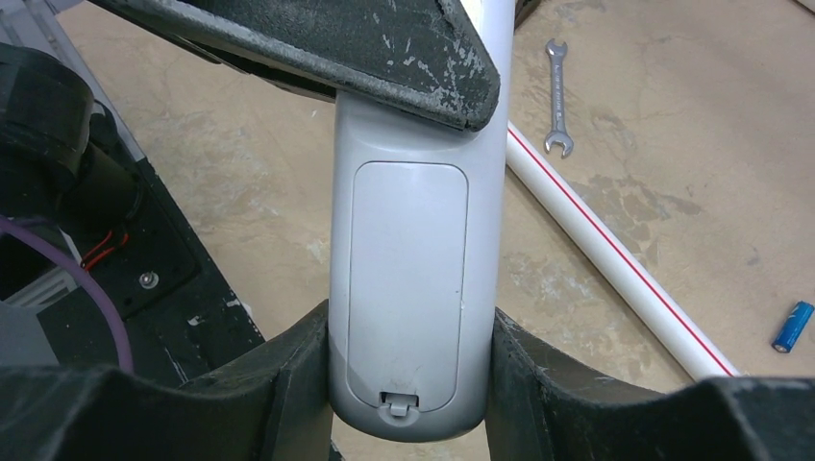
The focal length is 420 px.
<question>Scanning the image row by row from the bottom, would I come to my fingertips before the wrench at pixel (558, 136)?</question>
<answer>yes</answer>
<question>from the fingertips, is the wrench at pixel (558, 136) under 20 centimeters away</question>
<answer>no</answer>
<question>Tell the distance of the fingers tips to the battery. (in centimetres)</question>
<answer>31.6 centimeters</answer>
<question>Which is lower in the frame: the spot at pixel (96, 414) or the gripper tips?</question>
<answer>the spot at pixel (96, 414)</answer>
